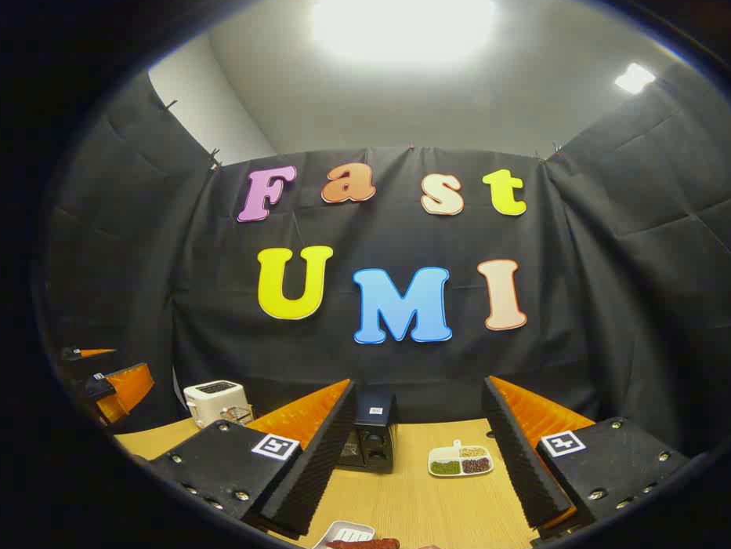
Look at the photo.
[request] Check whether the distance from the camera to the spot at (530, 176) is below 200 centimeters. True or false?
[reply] True
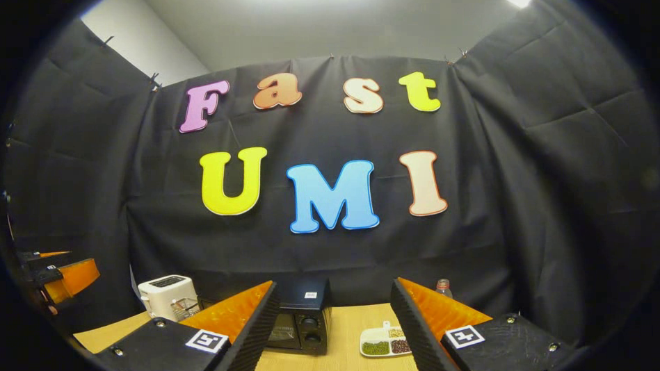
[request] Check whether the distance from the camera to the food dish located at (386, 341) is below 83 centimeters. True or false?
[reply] True
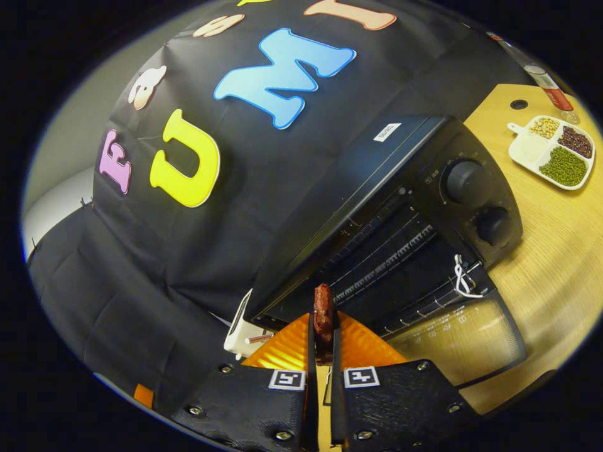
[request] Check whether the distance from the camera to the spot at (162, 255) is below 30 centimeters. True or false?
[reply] False
